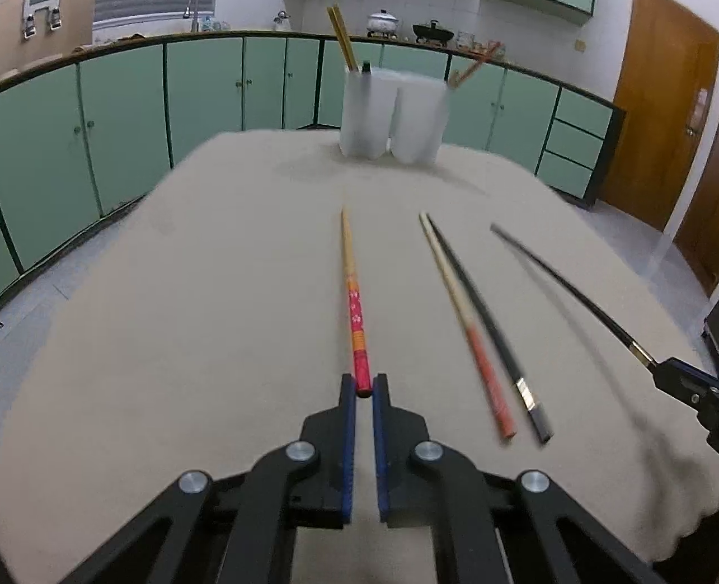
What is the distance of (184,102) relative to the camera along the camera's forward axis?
1.301m

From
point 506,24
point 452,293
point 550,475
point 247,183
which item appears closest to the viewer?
point 550,475

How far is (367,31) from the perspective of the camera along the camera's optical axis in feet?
7.522

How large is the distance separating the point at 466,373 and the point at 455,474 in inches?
5.25

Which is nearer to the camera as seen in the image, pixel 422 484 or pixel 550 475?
pixel 422 484

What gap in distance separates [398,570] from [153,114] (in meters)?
1.687

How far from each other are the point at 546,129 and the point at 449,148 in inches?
71.09

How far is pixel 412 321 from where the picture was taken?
21.9cm

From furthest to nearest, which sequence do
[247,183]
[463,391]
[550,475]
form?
[247,183], [463,391], [550,475]

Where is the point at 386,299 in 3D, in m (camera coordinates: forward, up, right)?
(0.234, -0.005, 0.019)

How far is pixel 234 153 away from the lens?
43.6 cm

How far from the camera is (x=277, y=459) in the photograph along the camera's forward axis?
0.071m

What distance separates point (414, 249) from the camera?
0.943ft

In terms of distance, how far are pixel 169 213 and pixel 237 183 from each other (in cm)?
9.1

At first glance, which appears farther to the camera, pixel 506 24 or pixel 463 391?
pixel 506 24

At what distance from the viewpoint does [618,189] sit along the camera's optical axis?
2.173m

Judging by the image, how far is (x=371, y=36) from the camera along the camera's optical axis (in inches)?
82.05

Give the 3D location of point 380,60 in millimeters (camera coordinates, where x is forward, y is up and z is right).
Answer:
(1986, 1596, 138)

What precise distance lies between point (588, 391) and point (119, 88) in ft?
5.346

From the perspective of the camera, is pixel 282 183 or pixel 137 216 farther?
pixel 282 183

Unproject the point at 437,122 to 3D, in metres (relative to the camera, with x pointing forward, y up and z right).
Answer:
(0.429, 0.236, 0.108)

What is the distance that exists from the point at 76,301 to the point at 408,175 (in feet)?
1.281

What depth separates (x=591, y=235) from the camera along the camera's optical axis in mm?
382
